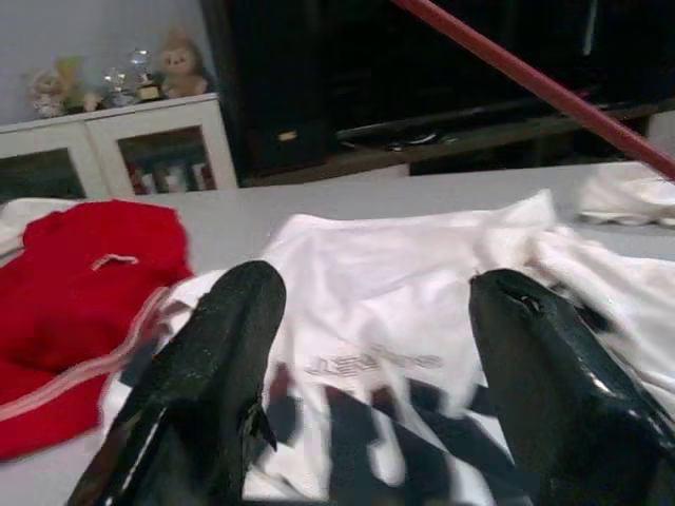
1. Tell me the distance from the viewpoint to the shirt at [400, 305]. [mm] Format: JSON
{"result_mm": 363}
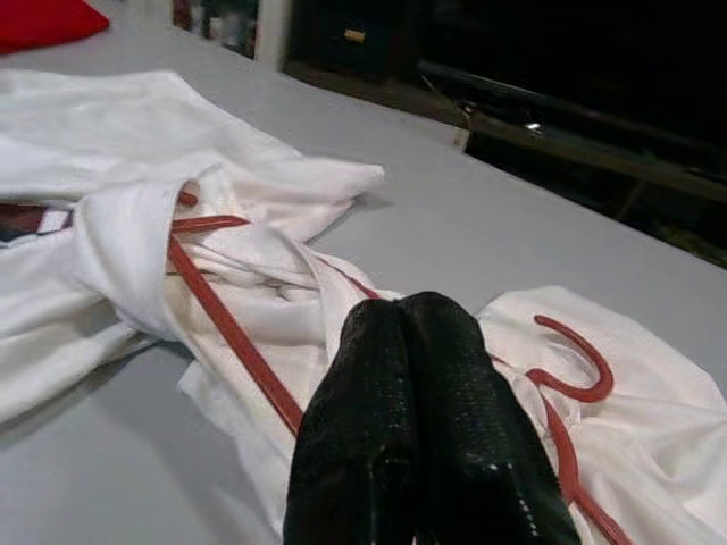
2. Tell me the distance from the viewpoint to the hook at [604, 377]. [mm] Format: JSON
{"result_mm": 250}
